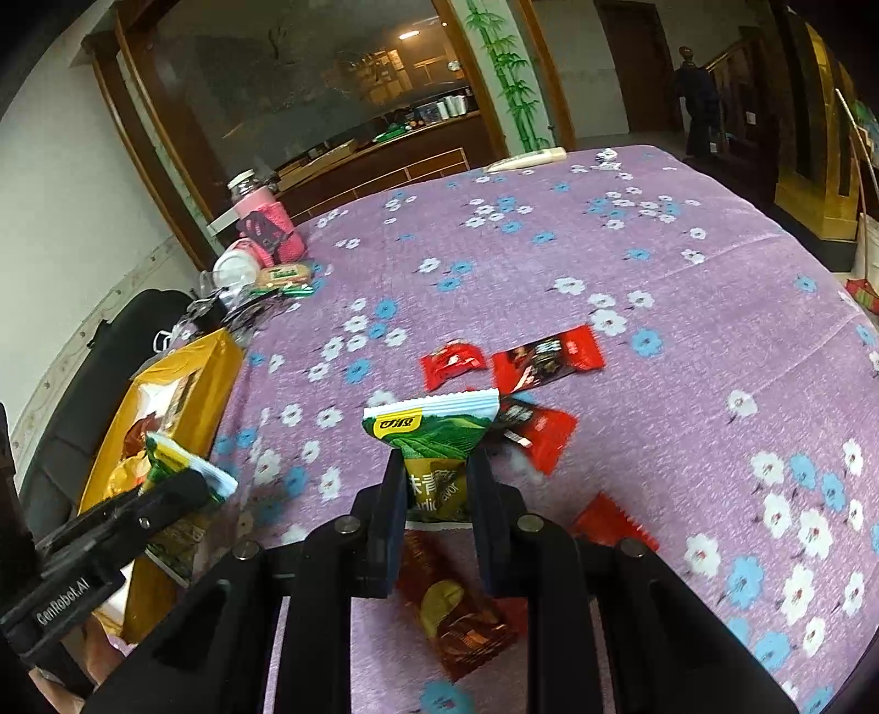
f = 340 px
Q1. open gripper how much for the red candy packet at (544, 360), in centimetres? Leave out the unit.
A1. 2.4

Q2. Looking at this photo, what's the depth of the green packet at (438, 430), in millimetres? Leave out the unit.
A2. 116

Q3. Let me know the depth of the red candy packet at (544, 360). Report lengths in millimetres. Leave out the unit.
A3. 178

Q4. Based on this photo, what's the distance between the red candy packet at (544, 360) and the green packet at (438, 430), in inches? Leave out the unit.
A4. 3.5

